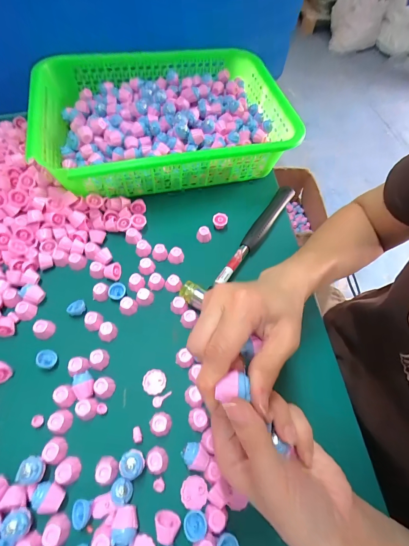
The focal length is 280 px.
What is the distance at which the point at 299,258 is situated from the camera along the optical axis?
27.7 centimetres

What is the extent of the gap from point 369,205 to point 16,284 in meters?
0.433

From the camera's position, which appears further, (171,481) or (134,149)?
(134,149)

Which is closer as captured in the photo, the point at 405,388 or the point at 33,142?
the point at 405,388

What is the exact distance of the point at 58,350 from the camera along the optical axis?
303mm

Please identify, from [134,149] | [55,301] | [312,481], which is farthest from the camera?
[134,149]

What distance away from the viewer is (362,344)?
0.977 ft

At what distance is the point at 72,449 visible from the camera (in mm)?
257

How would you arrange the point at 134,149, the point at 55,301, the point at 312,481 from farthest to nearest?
1. the point at 134,149
2. the point at 55,301
3. the point at 312,481

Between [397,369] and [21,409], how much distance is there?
0.355m

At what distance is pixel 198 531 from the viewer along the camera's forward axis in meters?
0.229

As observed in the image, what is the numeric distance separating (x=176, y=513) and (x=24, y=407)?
0.176 m

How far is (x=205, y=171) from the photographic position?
391 mm

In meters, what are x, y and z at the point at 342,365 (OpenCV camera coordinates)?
(0.167, 0.111, 0.337)

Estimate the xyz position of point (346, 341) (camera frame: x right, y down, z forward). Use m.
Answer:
(0.171, 0.083, 0.336)

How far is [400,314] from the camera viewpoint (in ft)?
0.752

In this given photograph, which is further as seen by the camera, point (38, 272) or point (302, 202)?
point (302, 202)

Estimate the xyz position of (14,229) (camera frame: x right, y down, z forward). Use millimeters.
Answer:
(-233, -54, 344)

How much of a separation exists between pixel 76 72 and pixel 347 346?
56.5 centimetres

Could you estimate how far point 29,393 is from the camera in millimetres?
283

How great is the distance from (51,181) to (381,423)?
47.3cm

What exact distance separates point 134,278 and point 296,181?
86.5 centimetres

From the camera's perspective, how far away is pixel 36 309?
318 mm
